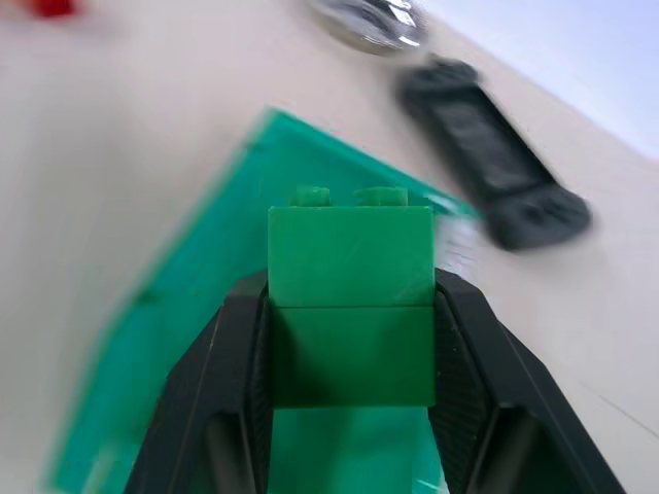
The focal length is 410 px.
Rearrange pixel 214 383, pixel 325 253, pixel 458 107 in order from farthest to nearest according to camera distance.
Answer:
pixel 458 107
pixel 325 253
pixel 214 383

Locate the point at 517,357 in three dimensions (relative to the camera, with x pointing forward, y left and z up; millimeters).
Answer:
(62, -30, -17)

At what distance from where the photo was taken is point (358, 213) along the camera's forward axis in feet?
0.26

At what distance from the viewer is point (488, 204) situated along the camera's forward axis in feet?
1.01

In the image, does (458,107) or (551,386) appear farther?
(458,107)

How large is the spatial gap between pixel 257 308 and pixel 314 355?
0.047ft

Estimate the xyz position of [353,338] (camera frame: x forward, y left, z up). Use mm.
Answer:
(77, -6, -18)

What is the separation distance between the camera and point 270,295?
78mm

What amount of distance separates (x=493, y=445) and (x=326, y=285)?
38mm

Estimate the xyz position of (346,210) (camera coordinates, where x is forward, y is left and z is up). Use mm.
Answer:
(80, -4, 7)

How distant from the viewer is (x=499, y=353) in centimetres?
6.2

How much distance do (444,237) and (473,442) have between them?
0.475 feet

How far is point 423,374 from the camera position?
0.252 ft

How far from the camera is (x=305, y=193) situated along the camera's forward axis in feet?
0.28

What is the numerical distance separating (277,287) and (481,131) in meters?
0.32

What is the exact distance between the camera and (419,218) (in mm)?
80

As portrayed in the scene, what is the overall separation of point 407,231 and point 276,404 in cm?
4.2

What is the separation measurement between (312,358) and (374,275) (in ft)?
0.07

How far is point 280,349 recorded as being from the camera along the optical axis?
77 mm

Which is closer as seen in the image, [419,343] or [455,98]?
[419,343]

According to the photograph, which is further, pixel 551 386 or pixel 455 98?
pixel 455 98

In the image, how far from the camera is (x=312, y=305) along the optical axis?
0.255 feet

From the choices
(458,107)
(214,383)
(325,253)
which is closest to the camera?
(214,383)
